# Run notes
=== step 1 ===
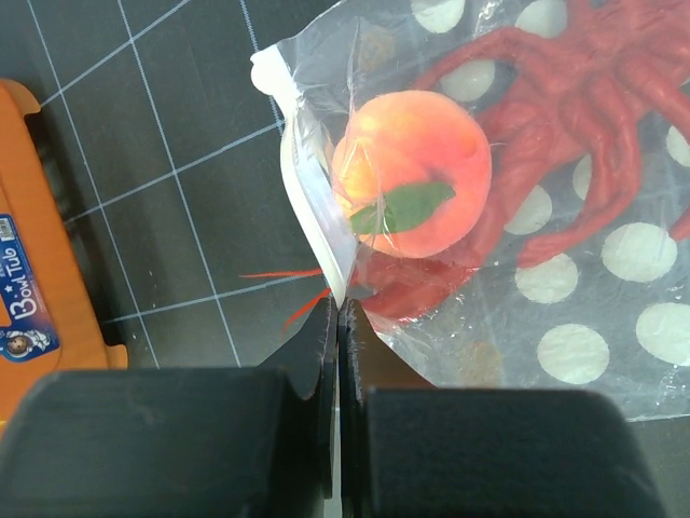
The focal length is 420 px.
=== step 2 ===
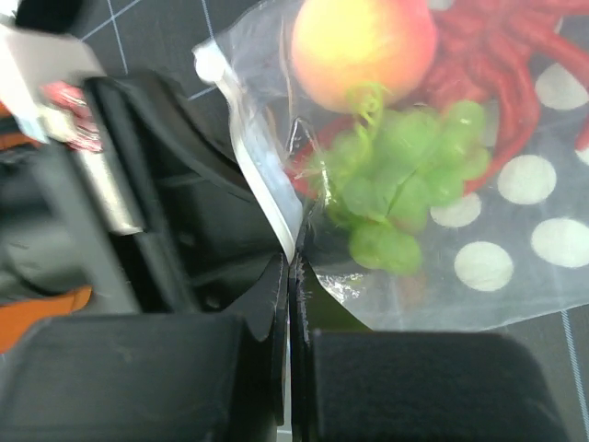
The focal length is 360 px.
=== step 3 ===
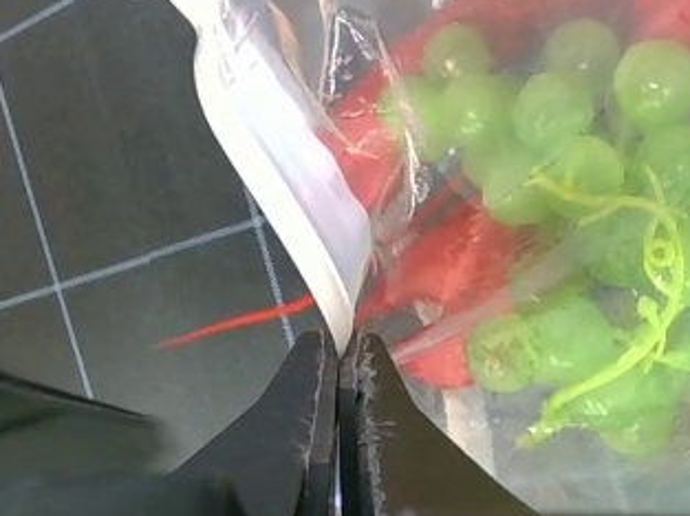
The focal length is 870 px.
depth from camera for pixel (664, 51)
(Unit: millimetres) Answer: 213
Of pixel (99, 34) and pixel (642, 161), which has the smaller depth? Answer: pixel (642, 161)
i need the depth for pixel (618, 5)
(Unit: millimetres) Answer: 215
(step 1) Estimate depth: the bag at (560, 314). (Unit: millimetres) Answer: 235
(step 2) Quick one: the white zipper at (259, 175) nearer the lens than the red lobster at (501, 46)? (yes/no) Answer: yes
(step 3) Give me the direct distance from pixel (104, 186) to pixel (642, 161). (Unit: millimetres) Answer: 221
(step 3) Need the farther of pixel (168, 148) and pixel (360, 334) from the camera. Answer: pixel (168, 148)
